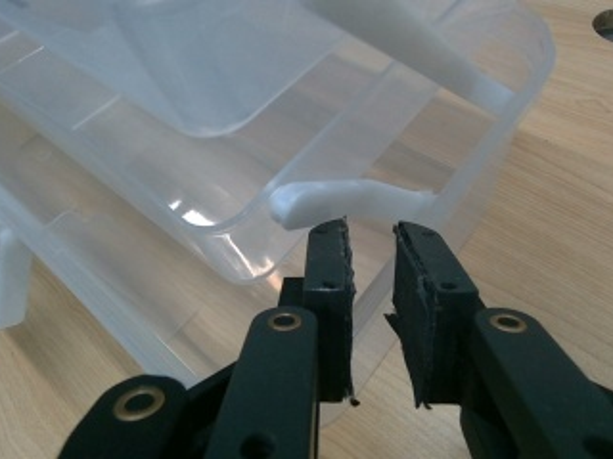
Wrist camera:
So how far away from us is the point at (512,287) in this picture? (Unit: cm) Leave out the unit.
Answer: 21
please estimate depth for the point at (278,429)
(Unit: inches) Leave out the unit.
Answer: 2
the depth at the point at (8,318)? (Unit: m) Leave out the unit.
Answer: 0.18
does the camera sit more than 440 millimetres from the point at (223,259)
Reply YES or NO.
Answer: NO
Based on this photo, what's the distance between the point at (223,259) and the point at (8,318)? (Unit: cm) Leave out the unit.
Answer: 10
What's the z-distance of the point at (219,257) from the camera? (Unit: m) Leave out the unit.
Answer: 0.24
